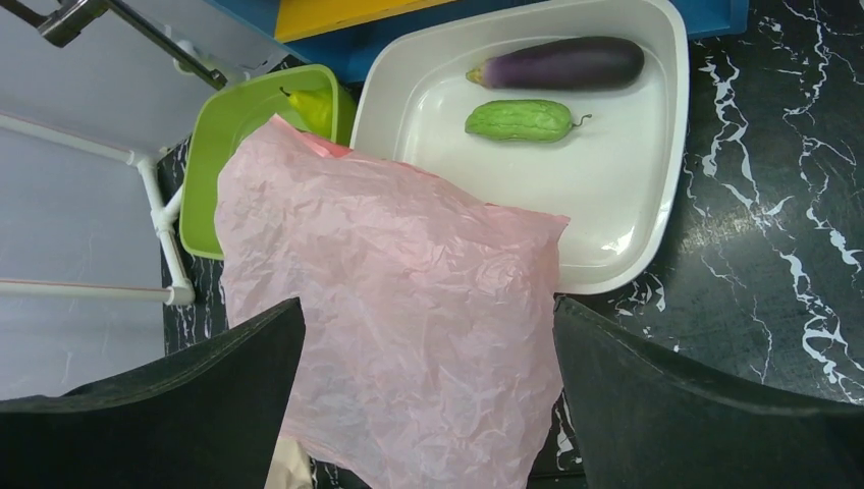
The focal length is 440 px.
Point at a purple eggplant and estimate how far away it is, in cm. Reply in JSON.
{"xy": [598, 61], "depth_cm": 42.5}
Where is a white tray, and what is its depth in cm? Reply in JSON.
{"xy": [598, 177], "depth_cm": 45.1}
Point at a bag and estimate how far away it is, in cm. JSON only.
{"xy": [418, 267], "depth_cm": 30.8}
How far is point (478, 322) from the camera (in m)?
0.295
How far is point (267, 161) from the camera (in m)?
0.390
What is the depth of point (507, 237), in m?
0.304
